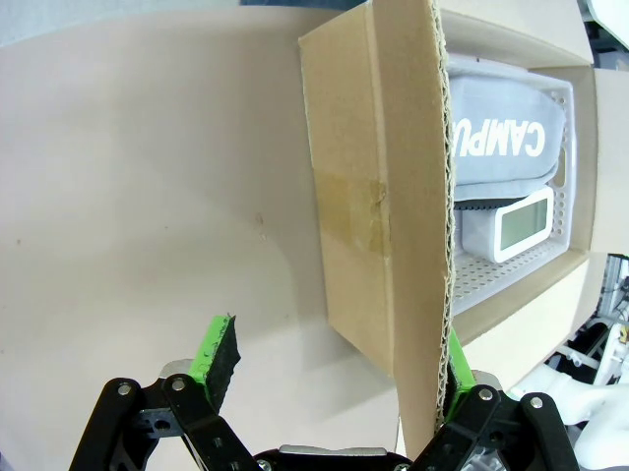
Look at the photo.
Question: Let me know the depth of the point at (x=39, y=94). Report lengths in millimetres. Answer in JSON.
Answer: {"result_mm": 190}

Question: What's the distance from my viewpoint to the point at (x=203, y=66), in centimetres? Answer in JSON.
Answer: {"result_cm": 24.9}

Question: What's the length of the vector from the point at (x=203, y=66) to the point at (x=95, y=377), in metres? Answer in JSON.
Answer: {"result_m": 0.262}

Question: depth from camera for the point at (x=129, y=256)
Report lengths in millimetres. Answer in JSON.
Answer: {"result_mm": 242}

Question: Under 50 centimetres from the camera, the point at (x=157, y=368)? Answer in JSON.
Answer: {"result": true}

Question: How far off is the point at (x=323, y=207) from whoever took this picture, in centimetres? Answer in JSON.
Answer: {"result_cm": 29.1}

